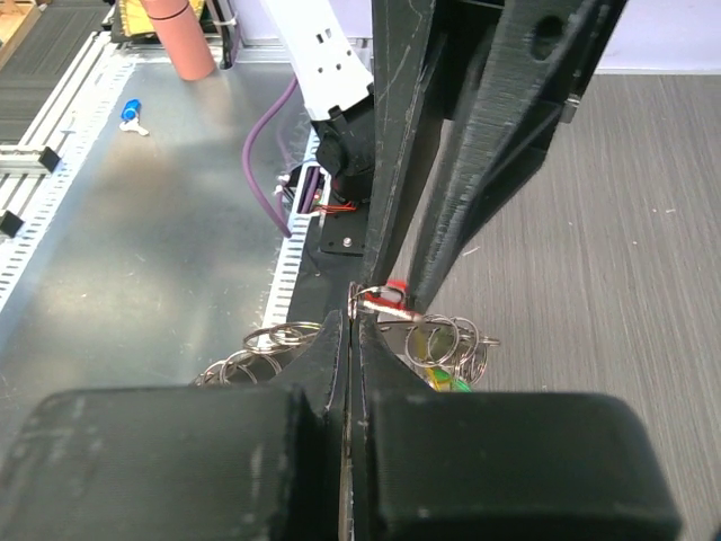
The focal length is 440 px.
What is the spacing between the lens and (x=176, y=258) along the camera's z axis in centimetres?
54.4

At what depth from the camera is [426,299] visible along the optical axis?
0.133m

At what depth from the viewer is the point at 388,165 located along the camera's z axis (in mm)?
125

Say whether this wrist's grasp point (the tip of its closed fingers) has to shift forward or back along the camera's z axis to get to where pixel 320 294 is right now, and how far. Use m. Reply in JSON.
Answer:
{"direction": "forward", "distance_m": 0.352}

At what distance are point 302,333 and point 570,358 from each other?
0.278 meters

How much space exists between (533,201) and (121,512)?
564mm

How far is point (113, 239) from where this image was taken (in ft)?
1.862

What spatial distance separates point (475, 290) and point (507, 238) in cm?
7.9

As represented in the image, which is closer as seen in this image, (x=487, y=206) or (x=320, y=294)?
(x=487, y=206)

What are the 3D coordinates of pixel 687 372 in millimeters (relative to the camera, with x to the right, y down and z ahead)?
(318, 100, 426)

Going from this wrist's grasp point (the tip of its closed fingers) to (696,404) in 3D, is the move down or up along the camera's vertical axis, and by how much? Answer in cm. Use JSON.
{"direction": "down", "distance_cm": 10.9}

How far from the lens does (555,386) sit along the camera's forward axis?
0.432 meters

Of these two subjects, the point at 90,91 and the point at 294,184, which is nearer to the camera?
the point at 294,184

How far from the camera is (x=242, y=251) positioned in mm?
540

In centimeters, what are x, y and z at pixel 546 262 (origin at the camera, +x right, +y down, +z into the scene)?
(20.9, -0.9, 49.7)

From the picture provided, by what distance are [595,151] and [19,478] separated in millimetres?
647

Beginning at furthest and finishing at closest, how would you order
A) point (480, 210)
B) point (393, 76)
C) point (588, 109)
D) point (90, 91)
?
point (90, 91)
point (588, 109)
point (480, 210)
point (393, 76)

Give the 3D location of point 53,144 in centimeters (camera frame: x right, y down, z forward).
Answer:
(-46.9, -19.0, 66.3)

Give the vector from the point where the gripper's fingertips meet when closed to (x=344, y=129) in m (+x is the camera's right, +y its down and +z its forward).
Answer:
(-0.015, -0.157, 0.286)

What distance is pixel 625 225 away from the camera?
50.9cm

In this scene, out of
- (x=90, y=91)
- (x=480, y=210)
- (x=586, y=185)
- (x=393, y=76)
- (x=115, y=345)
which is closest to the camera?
(x=393, y=76)

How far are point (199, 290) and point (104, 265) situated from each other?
13.9cm

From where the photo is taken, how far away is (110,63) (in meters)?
0.746

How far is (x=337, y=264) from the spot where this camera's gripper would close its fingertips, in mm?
371

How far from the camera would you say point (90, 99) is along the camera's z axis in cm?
70.6

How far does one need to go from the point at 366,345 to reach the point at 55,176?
2.311 ft

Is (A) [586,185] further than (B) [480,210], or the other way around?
(A) [586,185]
